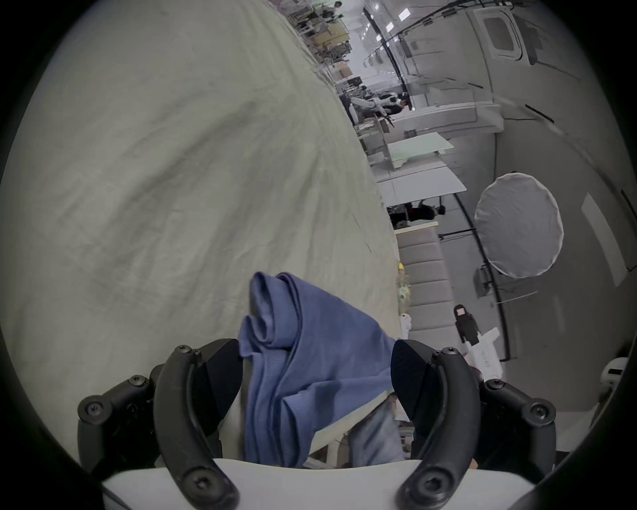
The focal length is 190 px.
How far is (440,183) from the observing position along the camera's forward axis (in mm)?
2690

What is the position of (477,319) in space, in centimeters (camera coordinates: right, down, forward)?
(556.0, 221.6, 482.3)

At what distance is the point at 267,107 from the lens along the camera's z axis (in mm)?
156

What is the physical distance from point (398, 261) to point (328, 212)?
3.559ft

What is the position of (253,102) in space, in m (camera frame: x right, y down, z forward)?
(-0.063, -0.148, 0.135)

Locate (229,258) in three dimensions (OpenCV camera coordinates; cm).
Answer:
(-5.1, 0.2, 10.0)

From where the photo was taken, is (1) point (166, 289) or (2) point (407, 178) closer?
(1) point (166, 289)

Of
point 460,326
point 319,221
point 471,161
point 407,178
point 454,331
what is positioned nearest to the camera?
point 319,221

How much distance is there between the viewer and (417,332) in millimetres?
1003

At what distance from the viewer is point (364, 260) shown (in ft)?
1.25

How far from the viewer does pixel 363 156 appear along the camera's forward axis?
0.79 meters

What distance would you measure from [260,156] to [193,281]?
0.367ft

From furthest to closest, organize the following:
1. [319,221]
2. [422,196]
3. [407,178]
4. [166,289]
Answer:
1. [407,178]
2. [422,196]
3. [319,221]
4. [166,289]

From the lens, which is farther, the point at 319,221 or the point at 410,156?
the point at 410,156

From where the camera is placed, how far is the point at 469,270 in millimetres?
5896

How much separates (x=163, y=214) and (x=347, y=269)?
0.802ft

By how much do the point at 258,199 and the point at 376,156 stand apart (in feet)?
16.82

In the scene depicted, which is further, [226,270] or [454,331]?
[454,331]

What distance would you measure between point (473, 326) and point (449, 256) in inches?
322.91

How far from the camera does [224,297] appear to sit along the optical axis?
0.09 m

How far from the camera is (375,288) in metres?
0.45

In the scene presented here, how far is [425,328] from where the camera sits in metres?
0.99
